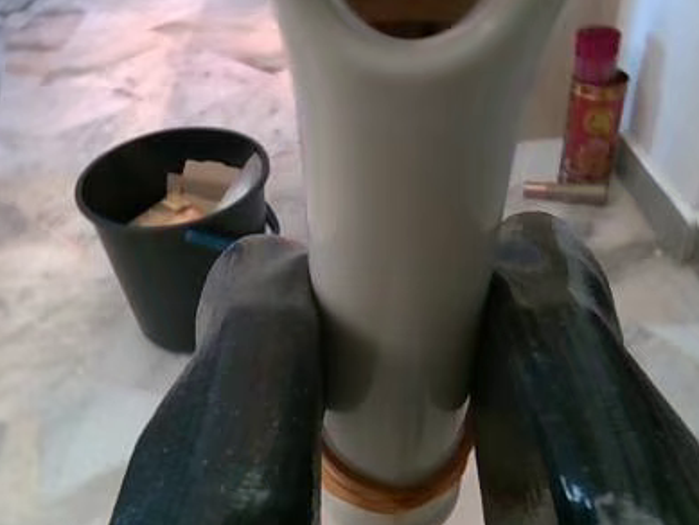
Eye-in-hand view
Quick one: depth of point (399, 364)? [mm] 83
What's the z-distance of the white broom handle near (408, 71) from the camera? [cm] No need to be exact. 6
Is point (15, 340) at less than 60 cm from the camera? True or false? false
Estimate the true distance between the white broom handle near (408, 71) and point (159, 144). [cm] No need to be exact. 116
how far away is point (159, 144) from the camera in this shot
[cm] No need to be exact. 116
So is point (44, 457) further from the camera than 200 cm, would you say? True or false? false
